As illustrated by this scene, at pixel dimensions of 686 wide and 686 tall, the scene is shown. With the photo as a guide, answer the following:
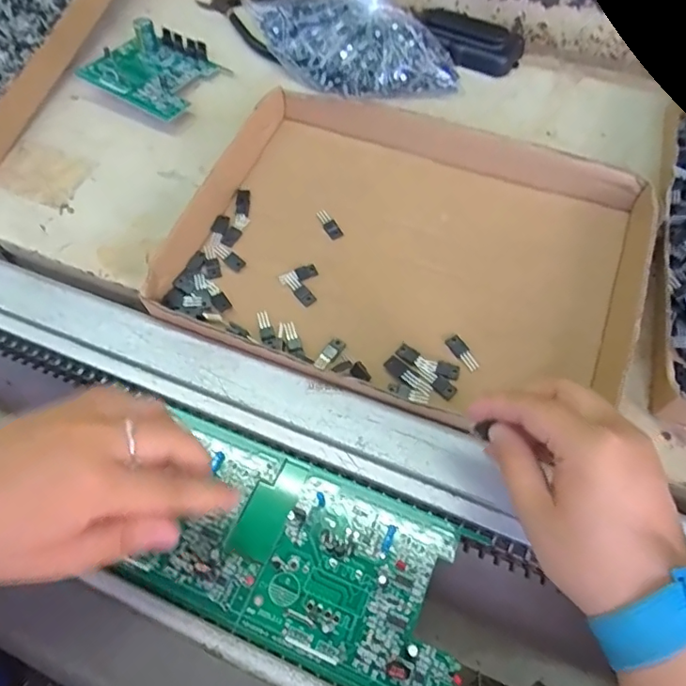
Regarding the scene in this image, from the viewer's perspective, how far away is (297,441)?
322 mm

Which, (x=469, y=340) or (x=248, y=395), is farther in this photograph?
(x=469, y=340)

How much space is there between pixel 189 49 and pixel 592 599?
0.55 metres

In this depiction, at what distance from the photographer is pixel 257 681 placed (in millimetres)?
252

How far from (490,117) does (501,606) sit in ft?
1.30

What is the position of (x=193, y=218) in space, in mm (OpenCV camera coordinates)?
(-109, -90, 389)

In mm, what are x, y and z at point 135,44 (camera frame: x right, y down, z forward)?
(-201, -290, 519)

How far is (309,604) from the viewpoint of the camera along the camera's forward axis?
0.912ft

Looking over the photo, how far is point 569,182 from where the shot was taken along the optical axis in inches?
16.35

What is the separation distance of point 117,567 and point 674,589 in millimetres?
257

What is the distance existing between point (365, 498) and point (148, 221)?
0.926 feet

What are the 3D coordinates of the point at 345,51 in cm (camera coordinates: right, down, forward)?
(0.2, -26.0, 47.7)

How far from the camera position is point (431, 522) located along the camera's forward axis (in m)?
0.30

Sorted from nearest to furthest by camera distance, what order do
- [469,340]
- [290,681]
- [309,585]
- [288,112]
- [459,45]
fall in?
[290,681]
[309,585]
[469,340]
[288,112]
[459,45]

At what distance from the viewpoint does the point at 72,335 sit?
0.36 m

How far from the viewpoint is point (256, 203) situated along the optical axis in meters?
0.43

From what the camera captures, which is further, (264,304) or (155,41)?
(155,41)

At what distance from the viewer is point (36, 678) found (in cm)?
30.2

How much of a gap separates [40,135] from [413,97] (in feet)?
1.14

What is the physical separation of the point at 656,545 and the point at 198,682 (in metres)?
0.21

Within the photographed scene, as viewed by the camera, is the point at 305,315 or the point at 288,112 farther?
the point at 288,112

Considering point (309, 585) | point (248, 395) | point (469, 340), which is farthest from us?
point (469, 340)

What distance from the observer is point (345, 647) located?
0.27 meters
